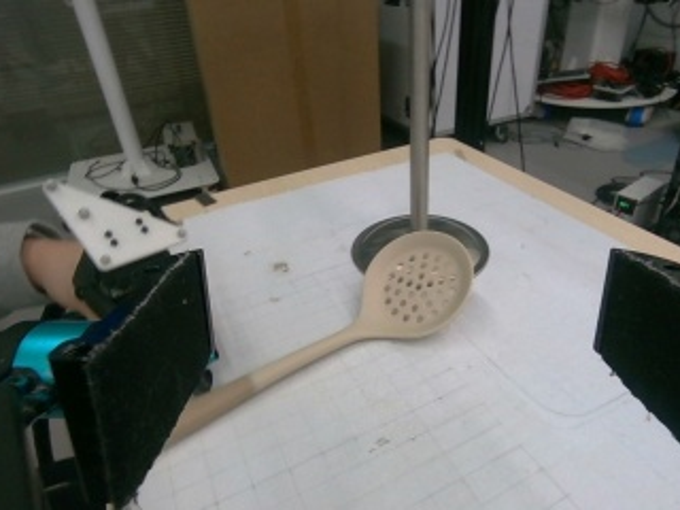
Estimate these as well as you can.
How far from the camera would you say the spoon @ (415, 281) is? 42.3 centimetres.
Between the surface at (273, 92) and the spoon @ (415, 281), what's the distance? 175.7 centimetres.
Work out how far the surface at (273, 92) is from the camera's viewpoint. 198.5 centimetres.
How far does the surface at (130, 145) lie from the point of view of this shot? 228.3 centimetres.
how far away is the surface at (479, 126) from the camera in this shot 158.5 centimetres.
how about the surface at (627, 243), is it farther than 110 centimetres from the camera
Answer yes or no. No.
